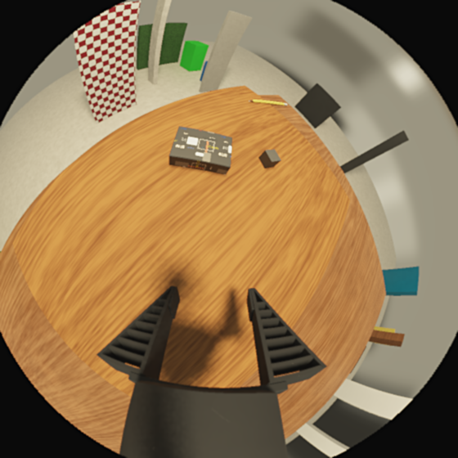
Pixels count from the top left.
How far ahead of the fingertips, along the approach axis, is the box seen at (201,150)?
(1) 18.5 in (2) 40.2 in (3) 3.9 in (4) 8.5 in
(3)
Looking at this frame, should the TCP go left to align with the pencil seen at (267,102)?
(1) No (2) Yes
(1)
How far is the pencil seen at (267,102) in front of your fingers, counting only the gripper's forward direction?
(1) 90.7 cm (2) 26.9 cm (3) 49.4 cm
(2)
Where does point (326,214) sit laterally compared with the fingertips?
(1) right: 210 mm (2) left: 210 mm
(1)
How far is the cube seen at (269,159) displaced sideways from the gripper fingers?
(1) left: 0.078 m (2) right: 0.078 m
(2)
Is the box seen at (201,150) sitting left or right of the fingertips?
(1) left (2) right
(1)
